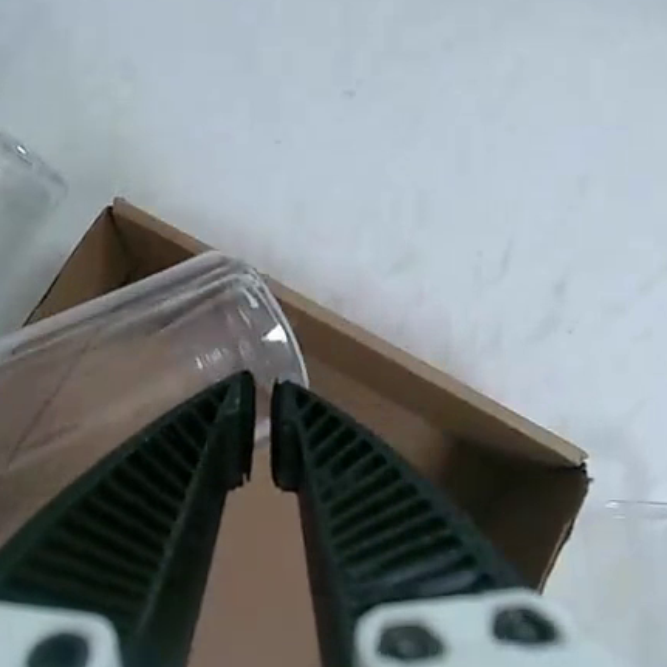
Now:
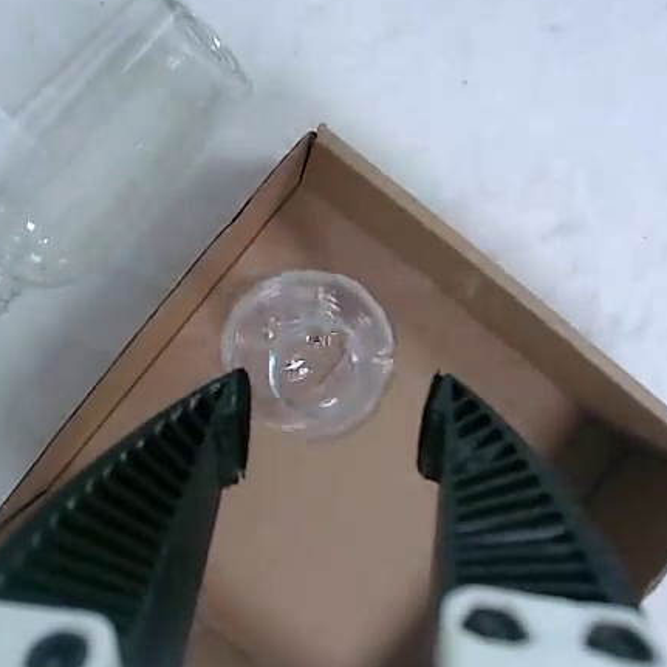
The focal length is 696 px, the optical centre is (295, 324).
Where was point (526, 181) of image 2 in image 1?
[354, 223]
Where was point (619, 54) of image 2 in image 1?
[419, 95]
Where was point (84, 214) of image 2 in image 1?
out of view
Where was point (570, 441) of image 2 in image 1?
[449, 470]
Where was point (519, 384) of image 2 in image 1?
[385, 420]
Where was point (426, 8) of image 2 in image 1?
[230, 84]
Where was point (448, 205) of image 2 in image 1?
[282, 257]
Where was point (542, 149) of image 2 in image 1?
[363, 190]
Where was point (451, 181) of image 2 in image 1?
[281, 234]
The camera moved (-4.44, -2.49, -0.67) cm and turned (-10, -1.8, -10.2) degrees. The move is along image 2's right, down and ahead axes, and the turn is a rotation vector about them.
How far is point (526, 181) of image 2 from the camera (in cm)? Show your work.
Same point in image 1: (354, 223)
Lens distortion: small
With the camera's turn undone = (354, 223) rotated by (10, 1.8, 10.2) degrees = (408, 109)
Parallax in x = 408 - 526 = -118 px
Pixels from centre = 408 - 295 = 113 px
Depth = (focal length * move right - pixels from centre * move ahead) / parallax = (696 * (-4.44) - 113 * (-0.67)) / (-118) = (-3090.24 - (-75.71)) / (-118) = -3014.53 / (-118) = 25.5 cm
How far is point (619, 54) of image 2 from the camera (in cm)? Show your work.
Same point in image 1: (419, 95)
Lens distortion: small
With the camera's turn undone = (419, 95) rotated by (10, 1.8, 10.2) degrees = (505, -20)
Parallax in x = 505 - 619 = -114 px
Pixels from centre = 505 - 295 = 210 px
Depth = (focal length * move right - pixels from centre * move ahead) / parallax = (696 * (-4.44) - 210 * (-0.67)) / (-114) = (-3090.24 - (-140.7)) / (-114) = -2949.54 / (-114) = 25.9 cm
